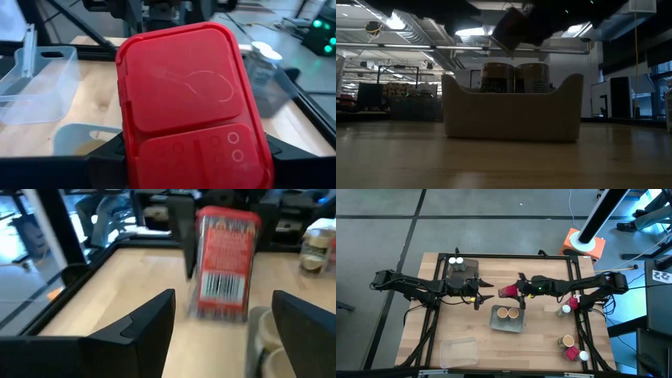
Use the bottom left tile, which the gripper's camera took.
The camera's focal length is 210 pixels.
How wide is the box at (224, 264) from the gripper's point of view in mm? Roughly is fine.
About 40 millimetres across.

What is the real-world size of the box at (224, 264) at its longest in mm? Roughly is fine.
I'd say 77 millimetres.

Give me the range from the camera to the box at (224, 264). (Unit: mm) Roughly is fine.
The depth is 149 millimetres.

